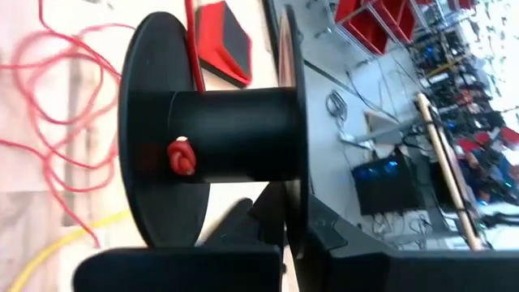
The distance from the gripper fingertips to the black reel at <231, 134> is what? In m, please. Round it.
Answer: 0.04 m
